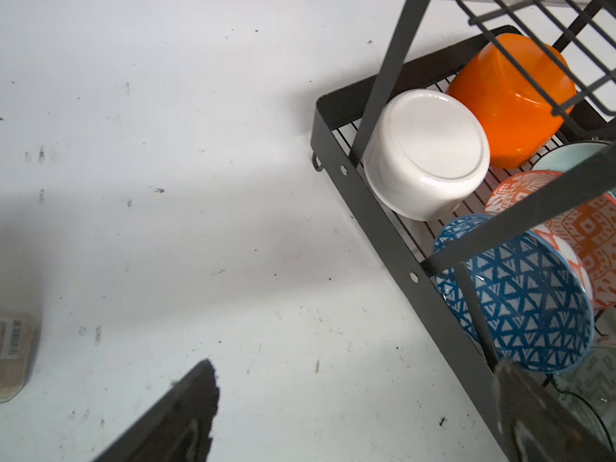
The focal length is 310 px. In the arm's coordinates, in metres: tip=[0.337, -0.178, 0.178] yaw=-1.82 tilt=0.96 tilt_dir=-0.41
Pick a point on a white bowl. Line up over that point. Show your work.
White bowl: at (430, 147)
Where the gripper would land: (304, 370)
Gap right in the picture ≈ 0.086 m
Gap up in the picture ≈ 0.151 m
Picture right, in the arm's axes = (cos(yaw), sin(yaw)) = (cos(-1.82), sin(-1.82)) = (-0.247, -0.969)
Picture up, in the arm's axes = (-sin(yaw), cos(yaw)) = (0.969, -0.247)
Move = gap right * picture right + gap up * picture up = 0.086 * (-0.247, -0.969) + 0.151 * (0.969, -0.247) = (0.125, -0.121) m
Goal = tip + move = (0.337, -0.178) + (0.125, -0.121) = (0.462, -0.299) m
Length of the move = sqrt(0.125^2 + (-0.121)^2) = 0.174 m
Already lined up (within 0.02 m)? 0.174 >= 0.02, so no
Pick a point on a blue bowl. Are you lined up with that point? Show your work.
Blue bowl: at (521, 304)
Where the gripper would land: (304, 370)
Gap right in the picture ≈ 0.164 m
Gap up in the picture ≈ 0.042 m
Picture right, in the arm's axes = (cos(yaw), sin(yaw)) = (cos(-1.82), sin(-1.82)) = (-0.247, -0.969)
Picture up, in the arm's axes = (-sin(yaw), cos(yaw)) = (0.969, -0.247)
Move = gap right * picture right + gap up * picture up = 0.164 * (-0.247, -0.969) + 0.042 * (0.969, -0.247) = (0.000, -0.169) m
Goal = tip + move = (0.337, -0.178) + (0.000, -0.169) = (0.337, -0.347) m
Length of the move = sqrt(0.000^2 + (-0.169)^2) = 0.169 m
Lined up (within 0.02 m)? 0.169 >= 0.02, so no
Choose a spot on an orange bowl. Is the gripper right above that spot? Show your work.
Orange bowl: at (510, 103)
Where the gripper would land: (304, 370)
Gap right in the picture ≈ 0.160 m
Gap up in the picture ≈ 0.192 m
Picture right, in the arm's axes = (cos(yaw), sin(yaw)) = (cos(-1.82), sin(-1.82)) = (-0.247, -0.969)
Picture up, in the arm's axes = (-sin(yaw), cos(yaw)) = (0.969, -0.247)
Move = gap right * picture right + gap up * picture up = 0.160 * (-0.247, -0.969) + 0.192 * (0.969, -0.247) = (0.147, -0.202) m
Goal = tip + move = (0.337, -0.178) + (0.147, -0.202) = (0.484, -0.380) m
Length of the move = sqrt(0.147^2 + (-0.202)^2) = 0.250 m
Lined up (within 0.02 m)? 0.250 >= 0.02, so no
